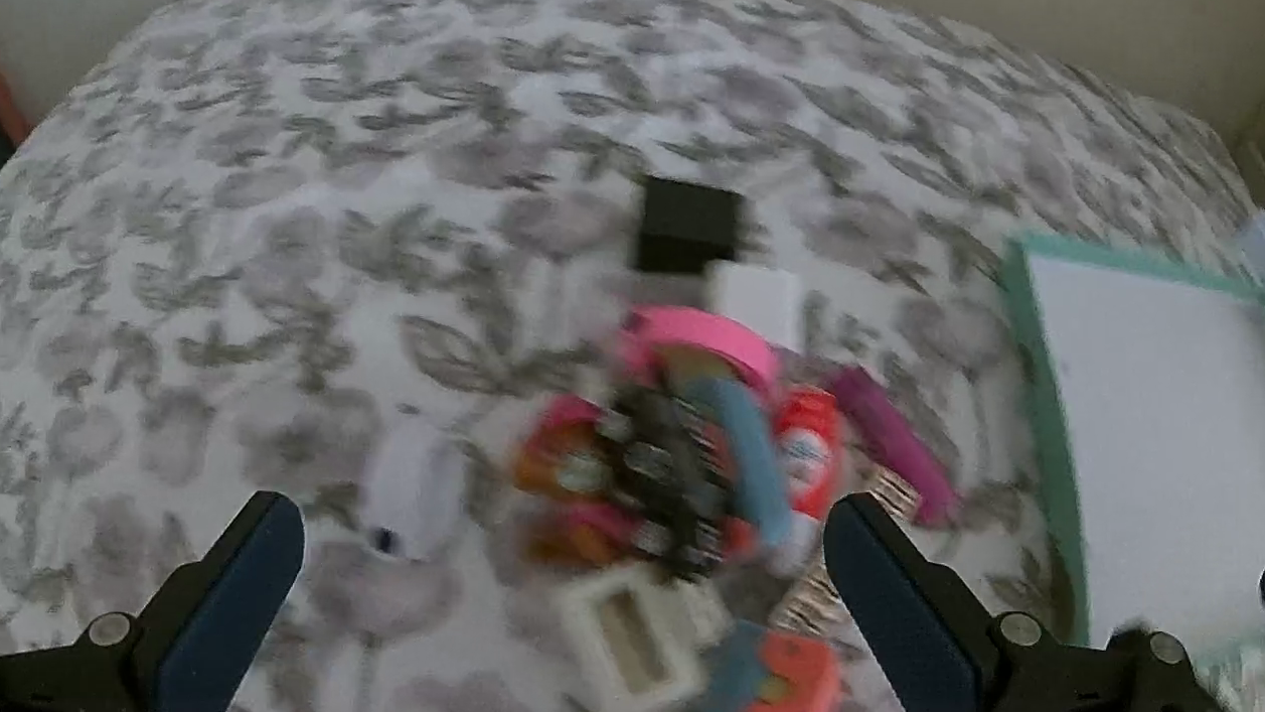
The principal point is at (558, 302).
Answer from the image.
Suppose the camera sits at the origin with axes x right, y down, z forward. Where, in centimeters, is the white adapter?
8.3, -0.8, 25.6

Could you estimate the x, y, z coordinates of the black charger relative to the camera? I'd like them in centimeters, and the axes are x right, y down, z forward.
5.9, -4.5, 28.2

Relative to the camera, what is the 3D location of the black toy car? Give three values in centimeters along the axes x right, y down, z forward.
3.4, 5.3, 19.7

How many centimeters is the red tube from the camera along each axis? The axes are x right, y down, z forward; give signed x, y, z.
9.6, 4.9, 22.6

